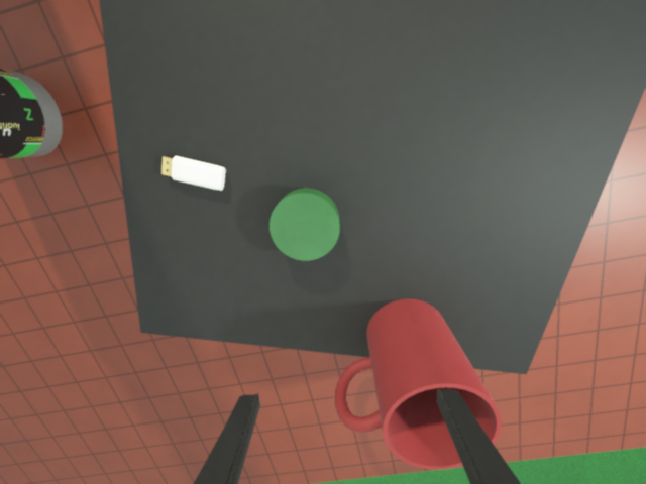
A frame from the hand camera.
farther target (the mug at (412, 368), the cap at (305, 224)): the cap
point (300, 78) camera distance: 21.9 cm
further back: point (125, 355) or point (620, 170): point (125, 355)
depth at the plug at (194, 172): 23.6 cm
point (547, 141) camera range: 22.7 cm
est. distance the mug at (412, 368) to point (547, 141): 20.0 cm
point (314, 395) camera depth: 31.9 cm
